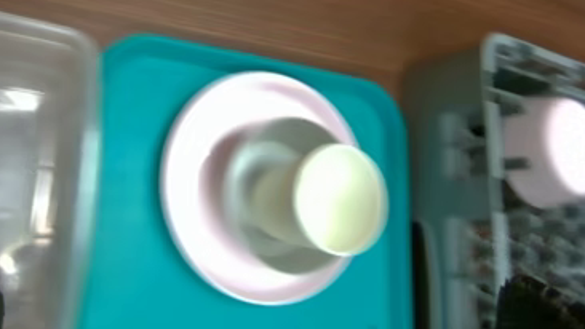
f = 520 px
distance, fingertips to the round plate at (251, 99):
351 millimetres
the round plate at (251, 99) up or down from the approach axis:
down
